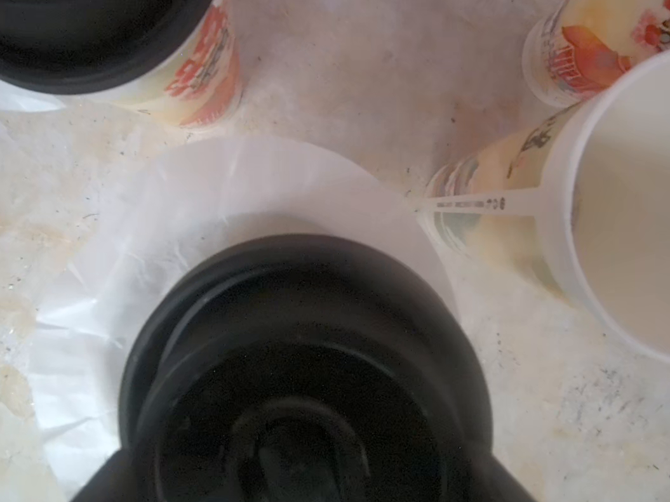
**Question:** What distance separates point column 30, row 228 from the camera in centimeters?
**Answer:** Roughly 26.7cm.

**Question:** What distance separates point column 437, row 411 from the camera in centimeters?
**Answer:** Roughly 8.8cm.

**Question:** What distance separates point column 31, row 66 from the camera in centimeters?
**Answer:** Roughly 10.2cm.

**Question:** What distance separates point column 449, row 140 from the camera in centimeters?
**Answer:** Roughly 29.9cm.

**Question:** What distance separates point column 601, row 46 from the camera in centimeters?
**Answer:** Roughly 22.9cm.

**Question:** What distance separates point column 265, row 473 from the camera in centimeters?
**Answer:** Roughly 9.2cm.

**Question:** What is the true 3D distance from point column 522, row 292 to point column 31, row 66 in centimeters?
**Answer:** Roughly 30.7cm.

